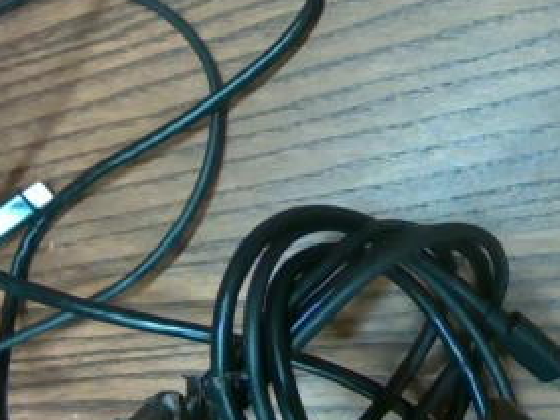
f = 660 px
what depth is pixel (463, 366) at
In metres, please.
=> approx. 0.170 m
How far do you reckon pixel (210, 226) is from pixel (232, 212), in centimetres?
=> approx. 0.9 cm
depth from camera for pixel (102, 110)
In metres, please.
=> approx. 0.229 m
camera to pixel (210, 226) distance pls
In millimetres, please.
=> approx. 216 mm
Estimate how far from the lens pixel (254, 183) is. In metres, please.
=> approx. 0.213 m
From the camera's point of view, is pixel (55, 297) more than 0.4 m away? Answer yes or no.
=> no
